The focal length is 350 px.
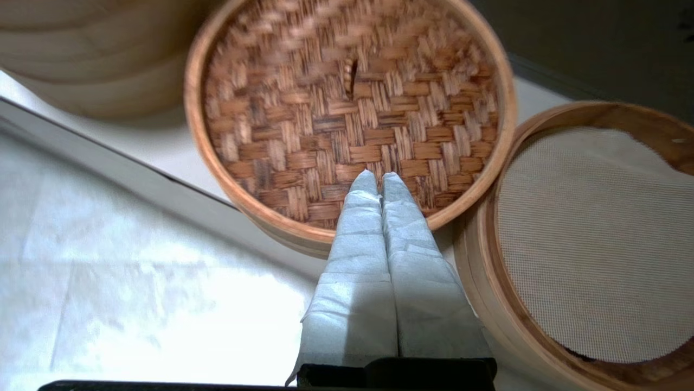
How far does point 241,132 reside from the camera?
10.99 inches

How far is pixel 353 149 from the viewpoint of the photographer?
27.4cm

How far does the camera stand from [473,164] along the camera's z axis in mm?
280

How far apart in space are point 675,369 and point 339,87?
0.36 m

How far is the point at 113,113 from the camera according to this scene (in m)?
0.34

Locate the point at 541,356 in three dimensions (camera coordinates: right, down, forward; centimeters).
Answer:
(14.5, 11.6, 26.4)

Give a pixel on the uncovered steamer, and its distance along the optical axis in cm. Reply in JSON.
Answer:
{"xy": [477, 282], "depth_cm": 30.1}

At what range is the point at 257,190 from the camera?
0.26m

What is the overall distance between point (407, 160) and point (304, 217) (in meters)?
0.09

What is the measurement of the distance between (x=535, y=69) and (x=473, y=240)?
0.25 metres

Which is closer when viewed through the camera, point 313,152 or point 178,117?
point 313,152

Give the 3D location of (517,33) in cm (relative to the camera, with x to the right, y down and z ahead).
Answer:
(20.5, -20.3, 42.5)

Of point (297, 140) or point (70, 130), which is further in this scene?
point (70, 130)

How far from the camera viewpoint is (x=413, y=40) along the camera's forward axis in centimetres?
30.6

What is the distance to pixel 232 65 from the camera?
0.979 feet

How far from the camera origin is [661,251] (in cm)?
33.1

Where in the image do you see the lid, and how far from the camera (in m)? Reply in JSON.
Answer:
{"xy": [347, 108], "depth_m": 0.283}

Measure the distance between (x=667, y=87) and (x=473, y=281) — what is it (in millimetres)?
352
